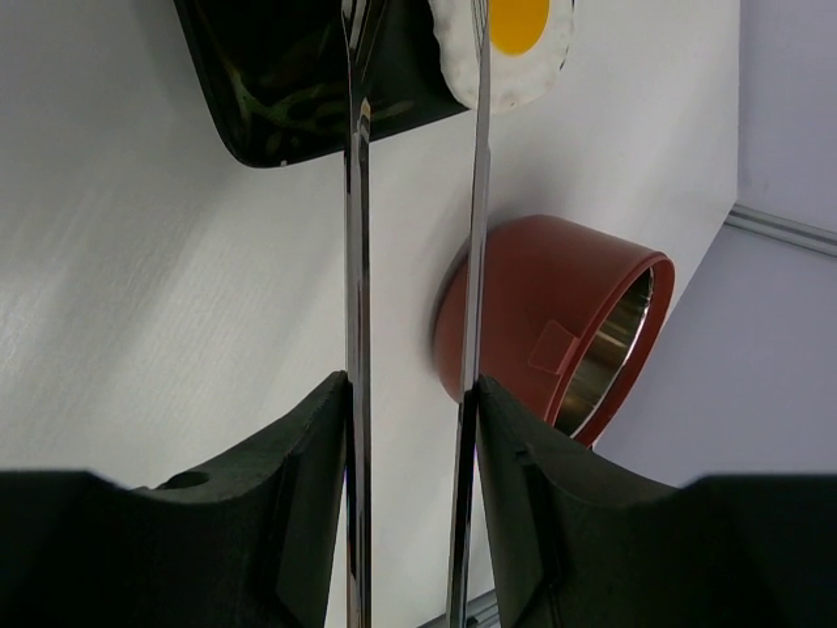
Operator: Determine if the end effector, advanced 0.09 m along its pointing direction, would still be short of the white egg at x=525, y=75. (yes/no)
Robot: Yes.
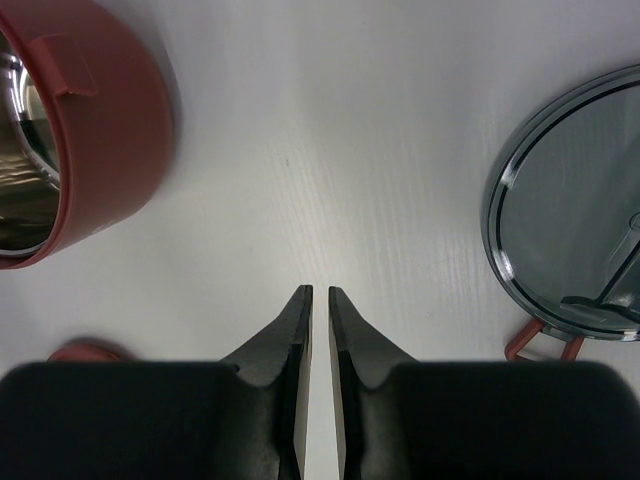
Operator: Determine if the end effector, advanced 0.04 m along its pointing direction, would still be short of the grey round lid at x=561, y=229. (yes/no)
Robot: Yes.
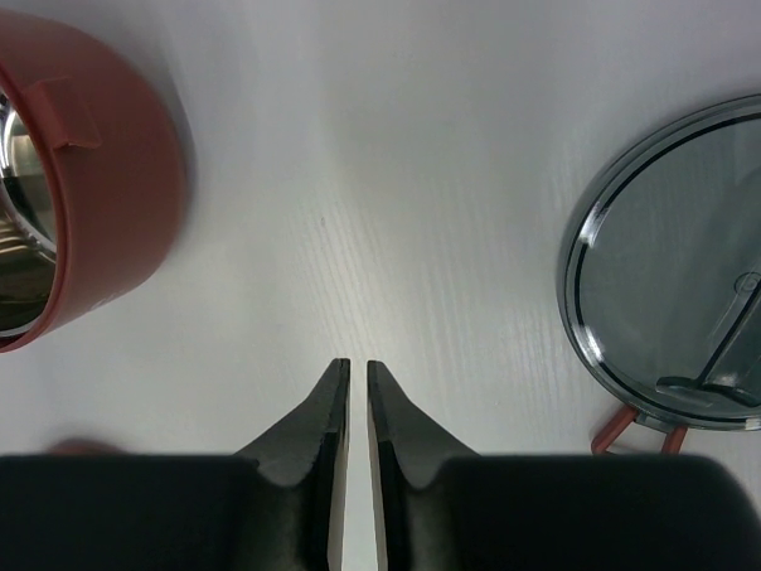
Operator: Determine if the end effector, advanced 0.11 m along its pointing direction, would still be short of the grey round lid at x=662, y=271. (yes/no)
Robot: No.
